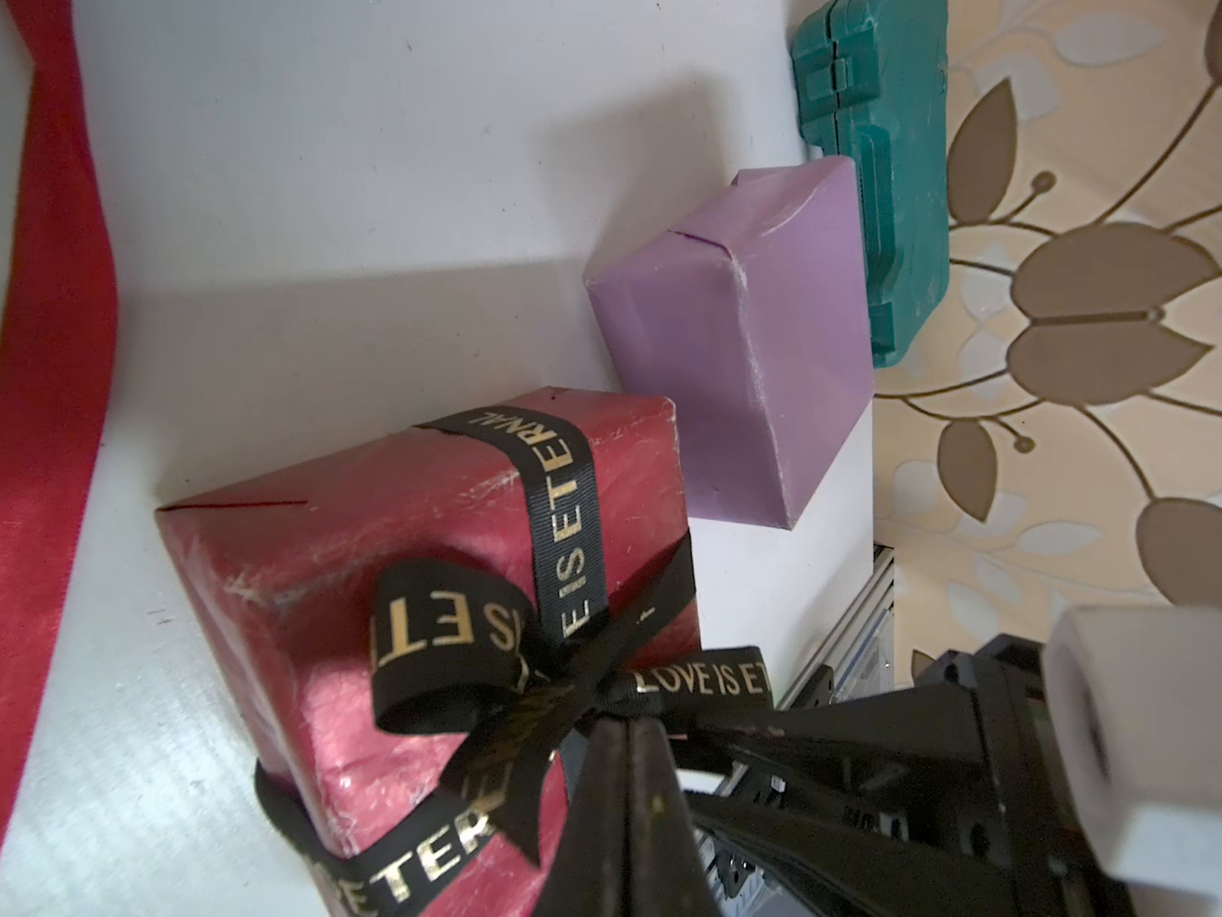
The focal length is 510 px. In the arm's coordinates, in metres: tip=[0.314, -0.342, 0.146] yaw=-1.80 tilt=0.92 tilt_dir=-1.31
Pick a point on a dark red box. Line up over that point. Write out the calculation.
Dark red box: pixel (282, 545)
Going straight down, the gripper lands at: (517, 684)
Gap right in the picture ≈ -0.039 m
Gap up in the picture ≈ 0.033 m
Picture right, in the arm's axes = (cos(yaw), sin(yaw)) = (cos(-1.80), sin(-1.80)) = (-0.227, -0.974)
Picture up, in the arm's axes = (-sin(yaw), cos(yaw)) = (0.974, -0.227)
Move = gap right × picture right + gap up × picture up = -0.039 × (-0.227, -0.974) + 0.033 × (0.974, -0.227) = (0.041, 0.030) m
Goal = tip + move = (0.314, -0.342) + (0.041, 0.030) = (0.355, -0.312) m
Distance to move = √(0.041² + 0.030²) = 0.051 m
Lined up before moving (within 0.02 m)? 0.051 ≥ 0.02, so no
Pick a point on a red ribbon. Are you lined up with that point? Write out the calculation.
Red ribbon: pixel (37, 437)
Going straight down, the gripper lands at: (517, 684)
Gap right in the picture ≈ -0.069 m
Gap up in the picture ≈ 0.053 m
Picture right, in the arm's axes = (cos(yaw), sin(yaw)) = (cos(-1.80), sin(-1.80)) = (-0.227, -0.974)
Picture up, in the arm's axes = (-sin(yaw), cos(yaw)) = (0.974, -0.227)
Move = gap right × picture right + gap up × picture up = -0.069 × (-0.227, -0.974) + 0.053 × (0.974, -0.227) = (0.067, 0.055) m
Goal = tip + move = (0.314, -0.342) + (0.067, 0.055) = (0.381, -0.287) m
Distance to move = √(0.067² + 0.055²) = 0.087 m
Lined up (within 0.02 m)? 0.087 ≥ 0.02, so no
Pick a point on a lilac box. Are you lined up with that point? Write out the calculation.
Lilac box: pixel (730, 313)
Going straight down, the gripper lands at: (517, 684)
Gap right in the picture ≈ 0.113 m
Gap up in the picture ≈ 0.094 m
Picture right, in the arm's axes = (cos(yaw), sin(yaw)) = (cos(-1.80), sin(-1.80)) = (-0.227, -0.974)
Picture up, in the arm's axes = (-sin(yaw), cos(yaw)) = (0.974, -0.227)
Move = gap right × picture right + gap up × picture up = 0.113 × (-0.227, -0.974) + 0.094 × (0.974, -0.227) = (0.066, -0.131) m
Goal = tip + move = (0.314, -0.342) + (0.066, -0.131) = (0.380, -0.473) m
Distance to move = √(0.066² + (-0.131)²) = 0.147 m
Lined up (within 0.02 m)? 0.147 ≥ 0.02, so no
